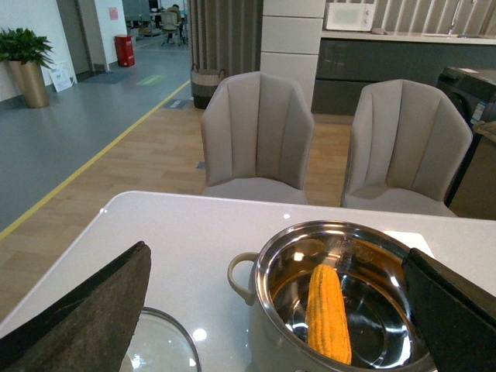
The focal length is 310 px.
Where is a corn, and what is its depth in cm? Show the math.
Position in the image: (326, 315)
Endpoints: (307, 318), (345, 312)
Span in the image = sqrt((345 - 307)**2 + (318 - 312)**2) = 38 px
Real span ~ 5.0 cm
Depth = focal length * real span / span in the image = 310 * 5.0 / 38 = 40.8 cm
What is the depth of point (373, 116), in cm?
127.1
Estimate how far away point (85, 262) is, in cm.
59.1
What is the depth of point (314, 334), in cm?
36.9
